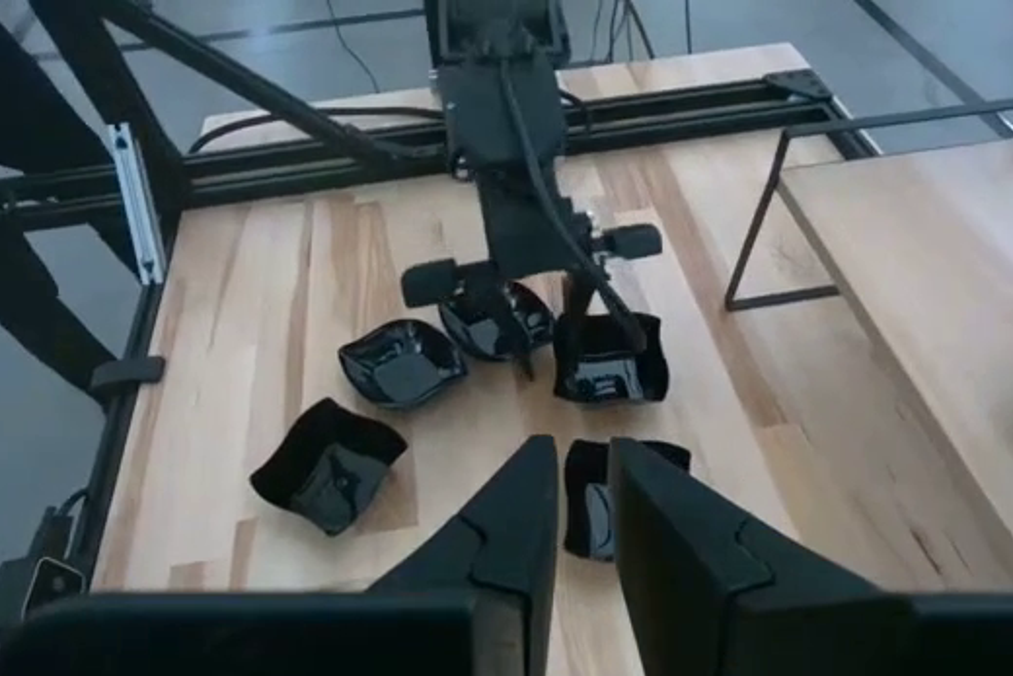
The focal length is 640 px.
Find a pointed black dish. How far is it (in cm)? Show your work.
Location: (402, 363)
Edge pixels: (357, 388), (448, 339)
Apparent size = sqrt((448 - 357)**2 + (388 - 339)**2) = 103 px
Physical size ~ 8.3 cm
Distance = focal length * physical size / apparent size = 640 * 8.3 / 103 = 51.6 cm
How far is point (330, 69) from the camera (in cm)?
219.0
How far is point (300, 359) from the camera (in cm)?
54.9
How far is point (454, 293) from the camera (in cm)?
44.3
